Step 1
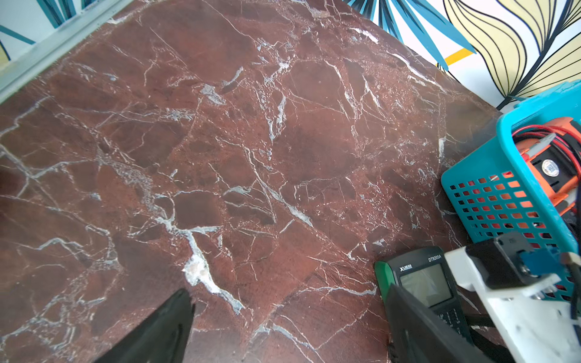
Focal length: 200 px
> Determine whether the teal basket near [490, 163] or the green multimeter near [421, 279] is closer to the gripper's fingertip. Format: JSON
{"result": "green multimeter"}
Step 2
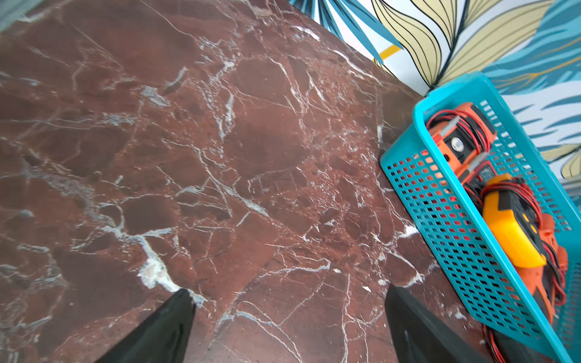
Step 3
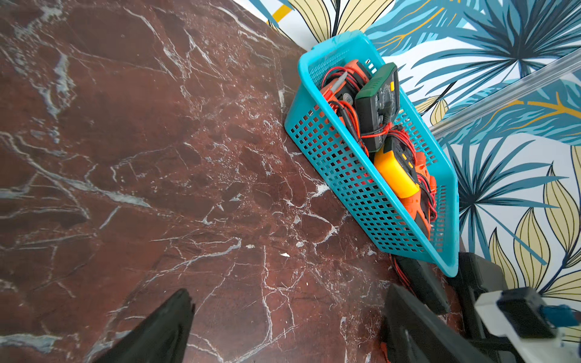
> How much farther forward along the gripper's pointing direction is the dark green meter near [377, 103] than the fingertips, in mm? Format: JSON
{"result_mm": 220}
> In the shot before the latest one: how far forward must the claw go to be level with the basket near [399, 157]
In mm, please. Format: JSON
{"result_mm": 217}
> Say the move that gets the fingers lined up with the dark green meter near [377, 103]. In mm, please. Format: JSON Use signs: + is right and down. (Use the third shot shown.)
{"right_mm": 116, "down_mm": -51}
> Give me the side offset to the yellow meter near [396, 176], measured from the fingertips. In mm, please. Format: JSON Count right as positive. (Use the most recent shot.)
{"right_mm": 149}
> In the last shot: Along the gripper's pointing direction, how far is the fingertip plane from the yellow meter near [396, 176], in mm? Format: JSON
{"result_mm": 194}
